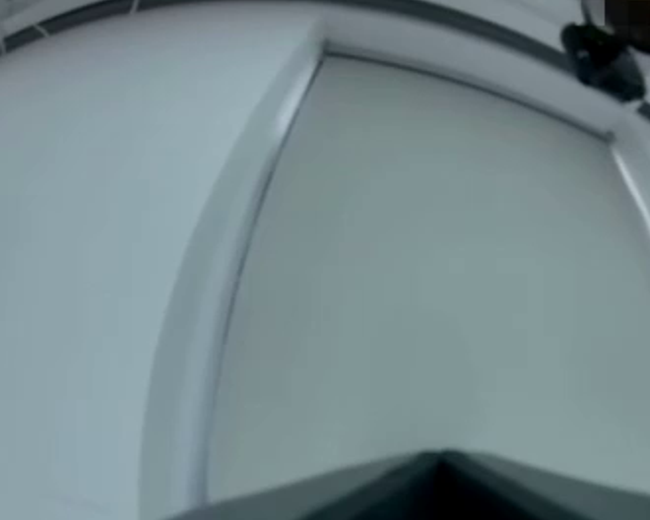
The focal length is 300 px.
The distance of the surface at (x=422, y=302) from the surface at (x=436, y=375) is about 14.9 cm.
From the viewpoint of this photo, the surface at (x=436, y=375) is 47.3 cm away.
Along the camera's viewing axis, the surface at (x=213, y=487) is 39.3 cm out.
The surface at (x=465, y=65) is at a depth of 110.4 cm.
